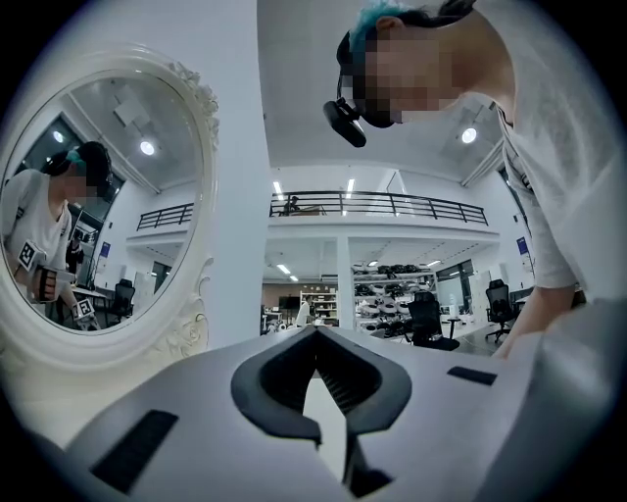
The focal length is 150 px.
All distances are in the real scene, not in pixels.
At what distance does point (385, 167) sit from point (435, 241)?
2.69m

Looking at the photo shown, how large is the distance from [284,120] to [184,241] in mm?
4385

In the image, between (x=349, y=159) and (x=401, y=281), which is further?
(x=349, y=159)

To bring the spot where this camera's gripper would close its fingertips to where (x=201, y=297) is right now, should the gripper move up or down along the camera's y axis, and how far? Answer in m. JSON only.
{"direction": "down", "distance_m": 0.078}

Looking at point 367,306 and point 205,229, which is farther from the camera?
point 367,306

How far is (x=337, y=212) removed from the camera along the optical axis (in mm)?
3378

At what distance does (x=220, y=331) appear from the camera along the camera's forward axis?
445mm

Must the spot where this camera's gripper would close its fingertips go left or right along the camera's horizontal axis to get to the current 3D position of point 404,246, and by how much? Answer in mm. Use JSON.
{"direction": "right", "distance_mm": 2303}

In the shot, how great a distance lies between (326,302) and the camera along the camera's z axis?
545.1 centimetres

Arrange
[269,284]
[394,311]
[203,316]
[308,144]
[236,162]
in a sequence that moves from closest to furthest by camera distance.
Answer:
[203,316] < [236,162] < [394,311] < [308,144] < [269,284]

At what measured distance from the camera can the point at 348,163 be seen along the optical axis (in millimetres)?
4008

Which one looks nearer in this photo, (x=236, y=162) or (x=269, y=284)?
(x=236, y=162)

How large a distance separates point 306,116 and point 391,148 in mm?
2550

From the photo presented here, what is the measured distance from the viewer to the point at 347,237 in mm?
3044

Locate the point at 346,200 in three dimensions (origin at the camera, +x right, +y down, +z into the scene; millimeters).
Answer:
(804, -1287, 3487)

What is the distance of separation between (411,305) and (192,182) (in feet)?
9.09

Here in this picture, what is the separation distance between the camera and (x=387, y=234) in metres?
3.03

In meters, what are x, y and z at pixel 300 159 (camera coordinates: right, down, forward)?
(-0.402, -2.806, 4.005)

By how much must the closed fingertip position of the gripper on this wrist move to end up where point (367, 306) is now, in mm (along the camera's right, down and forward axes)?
(1058, 1006, 2615)

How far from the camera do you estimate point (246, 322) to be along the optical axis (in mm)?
692

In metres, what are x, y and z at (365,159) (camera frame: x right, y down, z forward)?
(1.572, -2.816, 3.894)

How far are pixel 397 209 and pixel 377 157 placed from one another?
1809 mm

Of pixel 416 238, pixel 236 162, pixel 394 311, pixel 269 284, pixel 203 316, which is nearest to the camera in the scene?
pixel 203 316

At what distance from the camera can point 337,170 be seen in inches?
164.31

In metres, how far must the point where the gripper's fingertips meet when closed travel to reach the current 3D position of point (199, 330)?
0.43

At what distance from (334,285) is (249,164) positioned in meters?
5.43

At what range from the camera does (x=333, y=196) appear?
3.53m
